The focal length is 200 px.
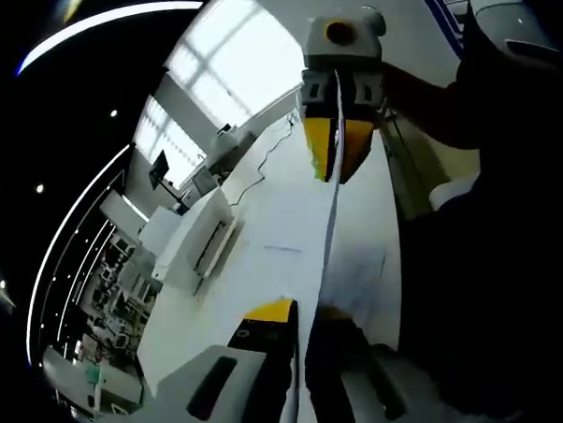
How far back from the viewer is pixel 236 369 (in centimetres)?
4.8

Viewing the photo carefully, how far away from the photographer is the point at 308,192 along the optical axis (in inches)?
22.32

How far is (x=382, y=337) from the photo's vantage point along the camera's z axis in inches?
7.75

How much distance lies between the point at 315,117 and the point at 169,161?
446.8cm

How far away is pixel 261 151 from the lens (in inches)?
53.99

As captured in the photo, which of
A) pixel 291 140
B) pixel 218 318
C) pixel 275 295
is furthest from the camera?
pixel 291 140

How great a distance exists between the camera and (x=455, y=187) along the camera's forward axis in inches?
12.57

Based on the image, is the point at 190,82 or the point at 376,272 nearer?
the point at 376,272

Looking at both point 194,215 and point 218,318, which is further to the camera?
point 194,215

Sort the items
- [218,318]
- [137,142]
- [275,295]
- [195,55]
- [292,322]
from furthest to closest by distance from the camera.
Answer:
[137,142] > [195,55] > [218,318] > [275,295] > [292,322]

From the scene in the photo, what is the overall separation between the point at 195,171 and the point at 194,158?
26.3 centimetres

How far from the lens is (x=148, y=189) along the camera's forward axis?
4.747m

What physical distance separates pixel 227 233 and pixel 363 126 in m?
0.636

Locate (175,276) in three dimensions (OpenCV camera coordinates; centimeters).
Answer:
(-34.5, 20.9, 54.5)

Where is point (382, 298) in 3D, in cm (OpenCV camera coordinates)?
(14.4, 12.6, 23.7)

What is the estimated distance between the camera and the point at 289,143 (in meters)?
1.042

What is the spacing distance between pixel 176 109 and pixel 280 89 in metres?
1.873

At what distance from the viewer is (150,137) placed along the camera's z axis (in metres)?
3.345

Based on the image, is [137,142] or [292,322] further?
[137,142]

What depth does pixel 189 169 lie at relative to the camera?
3.732 meters

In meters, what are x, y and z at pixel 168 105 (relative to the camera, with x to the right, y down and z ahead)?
(-1.983, -1.809, 2.633)

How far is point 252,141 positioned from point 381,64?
8.831 feet

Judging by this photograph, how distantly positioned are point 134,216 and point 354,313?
6.007 metres
